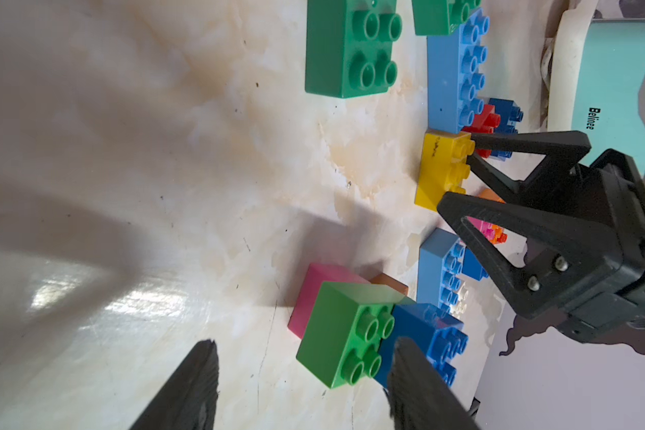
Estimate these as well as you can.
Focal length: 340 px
Q1. Cropping in from just one edge, from which edge, top or bottom, would the yellow brick at (445,170) survive longer than the square green brick at (353,321)?
A1. bottom

Q2. With a left-right mirroring error, which side of the gripper would the yellow brick at (445,170) show up on in the camera image, left or right?
A2. left

